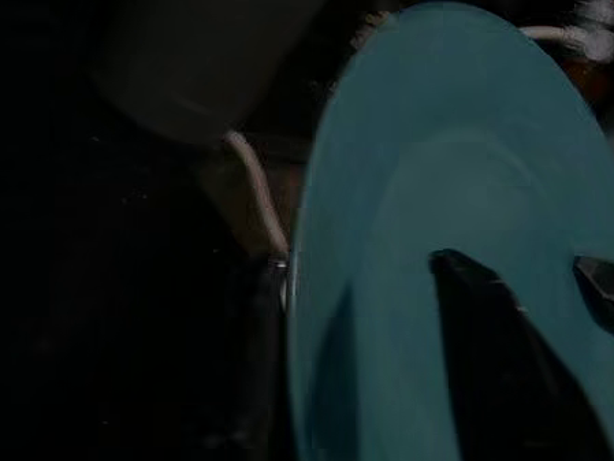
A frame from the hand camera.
From where the picture was taken, the spot at (x=267, y=357) is about 0.079 m away.
From the lens, the spot at (x=320, y=136) is about 0.102 m away.
Relative to the camera, the spot at (x=495, y=133) sits at a depth of 0.181 m.
In camera coordinates, the spot at (x=271, y=320) has a depth of 0.083 m.
